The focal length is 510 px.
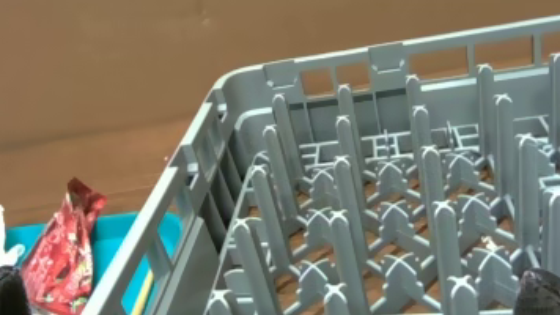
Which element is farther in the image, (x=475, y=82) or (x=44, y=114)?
(x=44, y=114)

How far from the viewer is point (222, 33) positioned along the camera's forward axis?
23.53 inches

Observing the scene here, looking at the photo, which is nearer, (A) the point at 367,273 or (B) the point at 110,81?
(A) the point at 367,273

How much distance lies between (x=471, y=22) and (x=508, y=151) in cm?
26.2

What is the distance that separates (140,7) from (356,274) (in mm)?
442

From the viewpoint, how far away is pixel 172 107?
0.652 metres

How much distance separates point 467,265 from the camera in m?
0.320

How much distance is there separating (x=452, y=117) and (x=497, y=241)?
0.137m

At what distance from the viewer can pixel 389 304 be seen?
1.029ft

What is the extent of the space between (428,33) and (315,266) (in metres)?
0.363

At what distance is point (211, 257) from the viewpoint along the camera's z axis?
0.359 meters

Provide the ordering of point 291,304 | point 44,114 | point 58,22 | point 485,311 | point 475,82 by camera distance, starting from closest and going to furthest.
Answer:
point 485,311
point 291,304
point 475,82
point 58,22
point 44,114

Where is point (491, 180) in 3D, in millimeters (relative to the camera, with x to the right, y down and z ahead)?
(170, 18, 416)

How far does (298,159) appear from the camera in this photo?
0.449m

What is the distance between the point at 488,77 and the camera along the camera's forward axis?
0.401m

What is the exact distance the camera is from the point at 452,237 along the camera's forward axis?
0.847ft

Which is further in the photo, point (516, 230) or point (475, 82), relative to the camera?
point (475, 82)

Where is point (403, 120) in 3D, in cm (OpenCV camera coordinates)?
(11.0, -3.4, 45.6)

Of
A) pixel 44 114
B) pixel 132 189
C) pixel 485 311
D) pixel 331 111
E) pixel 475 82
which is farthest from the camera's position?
pixel 44 114

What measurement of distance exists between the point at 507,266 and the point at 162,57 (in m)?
0.460

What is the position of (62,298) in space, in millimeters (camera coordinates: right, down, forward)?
(-156, 100, 372)

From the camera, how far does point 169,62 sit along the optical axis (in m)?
0.621

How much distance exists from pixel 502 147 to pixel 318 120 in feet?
0.541
